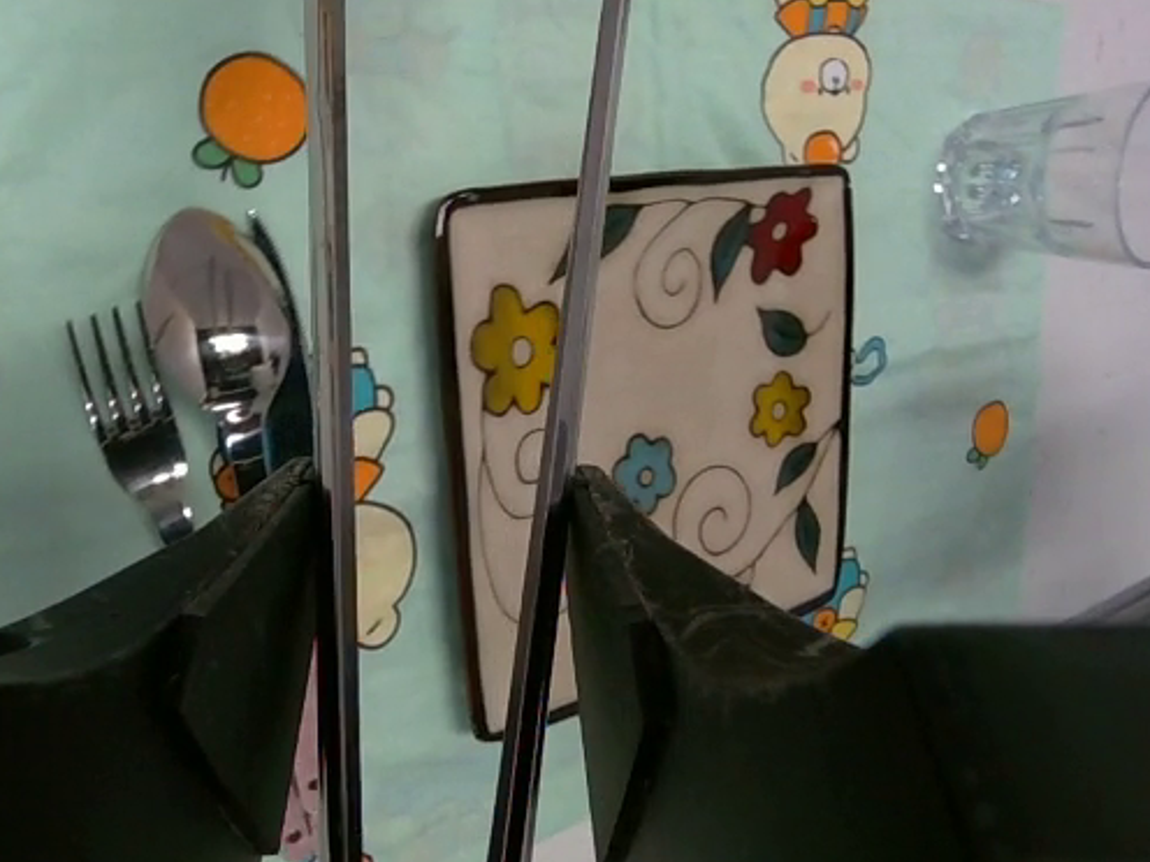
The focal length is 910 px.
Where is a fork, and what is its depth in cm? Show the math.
Location: (135, 429)
Edge pixels: (98, 438), (173, 415)
Size in the image = √((173 - 98)² + (438 - 415)²) = 78 px
Real size ≈ 2.3 cm
Depth = focal length · real size / size in the image = 910 · 2.3 / 78 = 26.8 cm
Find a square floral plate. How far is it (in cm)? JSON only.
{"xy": [717, 367], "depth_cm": 39.4}
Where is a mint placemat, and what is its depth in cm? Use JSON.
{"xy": [33, 105], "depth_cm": 25.4}
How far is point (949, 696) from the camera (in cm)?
3.4
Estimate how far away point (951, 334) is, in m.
0.49
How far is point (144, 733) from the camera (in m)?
0.07
